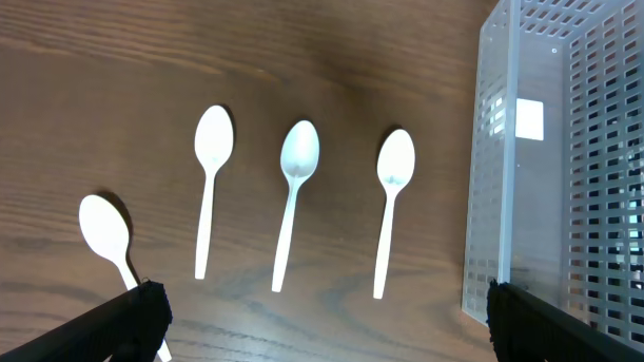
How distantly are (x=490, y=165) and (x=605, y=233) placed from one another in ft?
0.39

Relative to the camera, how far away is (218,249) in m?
0.33

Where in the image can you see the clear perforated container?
(490, 201)

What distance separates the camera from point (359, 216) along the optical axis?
345 millimetres

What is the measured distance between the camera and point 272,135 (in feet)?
1.16

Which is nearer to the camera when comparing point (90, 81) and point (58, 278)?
point (58, 278)

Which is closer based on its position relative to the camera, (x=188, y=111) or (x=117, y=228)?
(x=117, y=228)

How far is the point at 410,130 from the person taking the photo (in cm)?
36.5

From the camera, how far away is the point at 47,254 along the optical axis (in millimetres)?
321

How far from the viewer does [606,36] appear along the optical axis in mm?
337

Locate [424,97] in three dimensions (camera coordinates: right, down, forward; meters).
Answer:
(0.111, -0.091, 0.372)

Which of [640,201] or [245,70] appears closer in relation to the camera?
[640,201]

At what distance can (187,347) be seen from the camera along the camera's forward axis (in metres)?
0.32

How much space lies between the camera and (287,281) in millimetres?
331

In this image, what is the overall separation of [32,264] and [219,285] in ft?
0.58

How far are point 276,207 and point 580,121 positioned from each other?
32.9 cm

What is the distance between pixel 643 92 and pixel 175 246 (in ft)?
1.45

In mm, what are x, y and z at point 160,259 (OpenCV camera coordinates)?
(-154, 75, 327)
